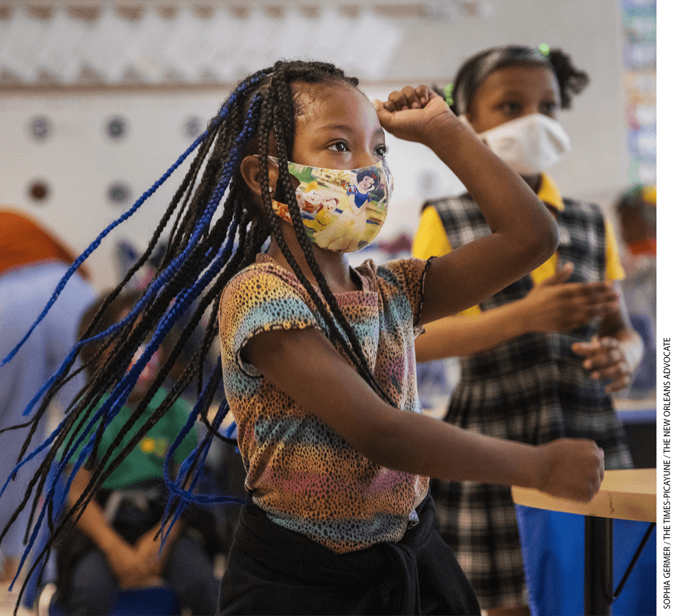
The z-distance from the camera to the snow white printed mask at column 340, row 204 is 1.05 metres.
